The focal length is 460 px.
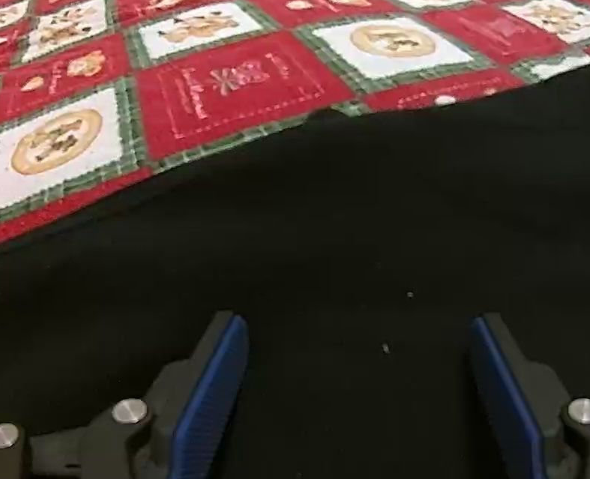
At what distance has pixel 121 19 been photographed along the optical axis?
323mm

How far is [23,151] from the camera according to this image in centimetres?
20.1

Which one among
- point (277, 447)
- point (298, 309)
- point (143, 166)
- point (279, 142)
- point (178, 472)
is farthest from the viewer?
point (143, 166)

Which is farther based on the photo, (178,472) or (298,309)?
(298,309)

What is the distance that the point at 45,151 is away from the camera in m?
0.20

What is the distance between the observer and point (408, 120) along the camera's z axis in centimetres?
15.5

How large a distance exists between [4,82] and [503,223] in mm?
324

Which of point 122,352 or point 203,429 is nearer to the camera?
point 203,429

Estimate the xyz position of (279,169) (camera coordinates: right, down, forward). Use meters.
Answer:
(-0.005, -0.022, 0.144)

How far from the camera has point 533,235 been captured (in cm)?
13.2

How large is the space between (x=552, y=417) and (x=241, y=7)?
1.060ft

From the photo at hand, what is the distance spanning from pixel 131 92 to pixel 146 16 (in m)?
0.14

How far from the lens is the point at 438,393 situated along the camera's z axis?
106mm

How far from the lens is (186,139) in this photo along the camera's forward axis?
19.1 cm

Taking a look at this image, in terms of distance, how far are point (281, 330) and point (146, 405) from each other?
46 mm

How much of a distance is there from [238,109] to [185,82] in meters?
0.05

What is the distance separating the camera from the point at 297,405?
0.347 feet

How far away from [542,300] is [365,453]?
68 mm

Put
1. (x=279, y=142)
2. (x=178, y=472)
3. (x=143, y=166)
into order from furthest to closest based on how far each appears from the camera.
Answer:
(x=143, y=166) → (x=279, y=142) → (x=178, y=472)

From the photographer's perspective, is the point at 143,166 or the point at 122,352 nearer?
the point at 122,352

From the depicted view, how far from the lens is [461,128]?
15.3cm

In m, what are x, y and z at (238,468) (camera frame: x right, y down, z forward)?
(-0.014, 0.053, 0.097)

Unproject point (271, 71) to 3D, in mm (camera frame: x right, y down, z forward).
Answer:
(-14, -86, 226)
